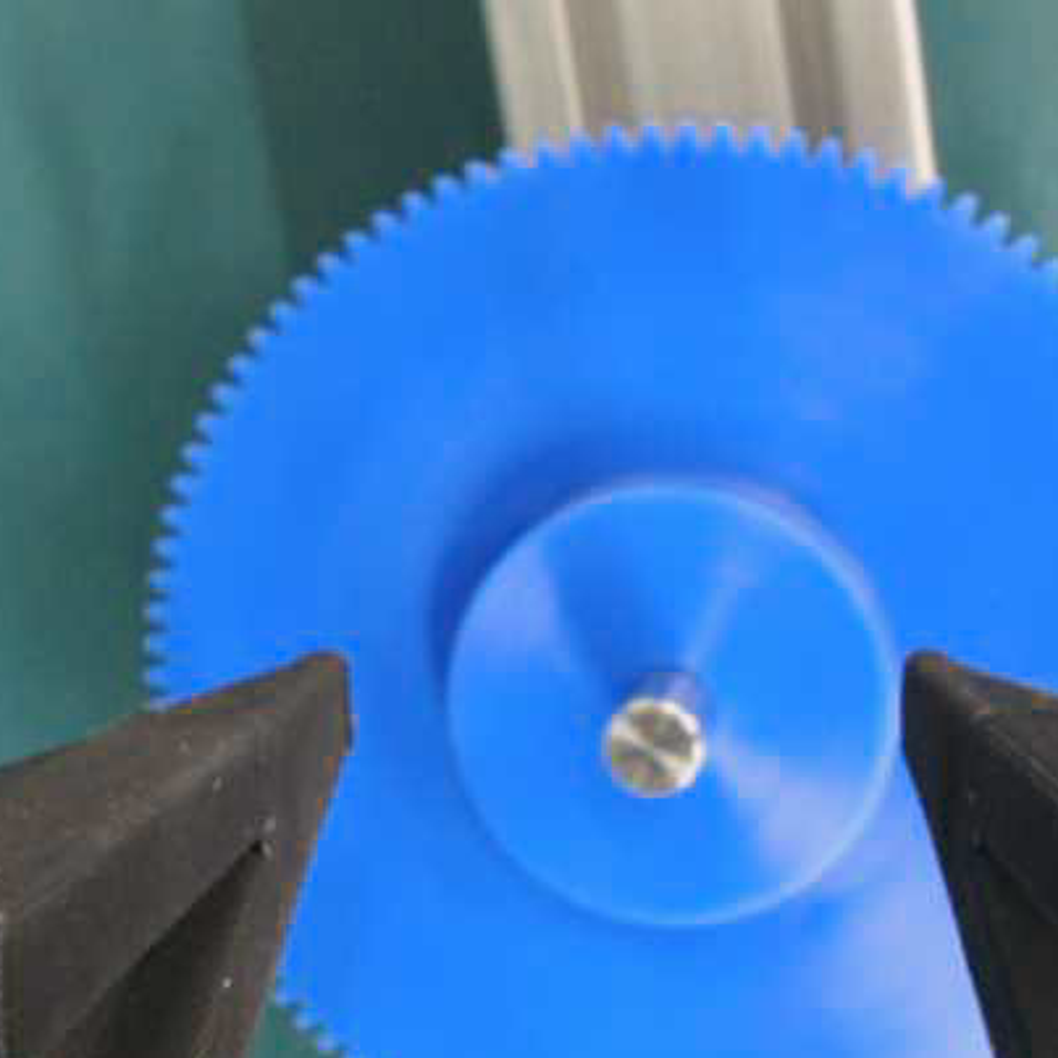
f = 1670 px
Seen from the camera, the shaft lies at a depth of 19.9 cm.
The breadth of the shaft is about 1.2 cm.
